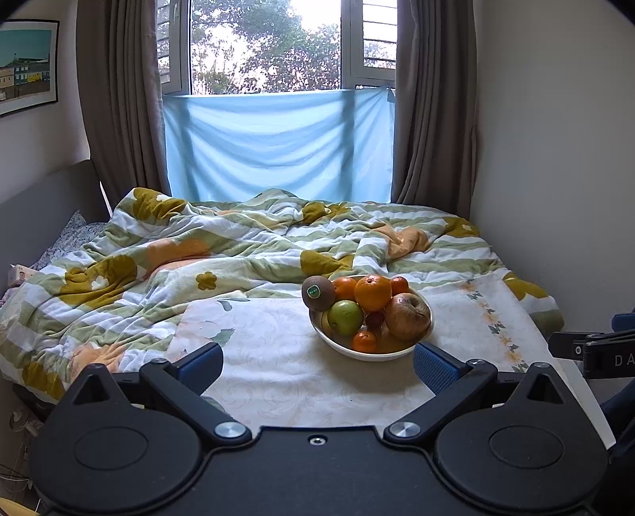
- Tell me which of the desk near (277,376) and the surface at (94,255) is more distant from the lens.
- The surface at (94,255).
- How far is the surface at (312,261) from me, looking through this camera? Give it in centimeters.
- Approx. 89.9 cm.
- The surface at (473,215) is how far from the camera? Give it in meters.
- Approx. 1.387 m.
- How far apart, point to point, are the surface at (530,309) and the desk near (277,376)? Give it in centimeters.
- Approx. 64.9 cm.
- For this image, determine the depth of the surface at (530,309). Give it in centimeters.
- Approx. 61.9 cm.
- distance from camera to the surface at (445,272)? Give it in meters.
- Approx. 0.928 m.
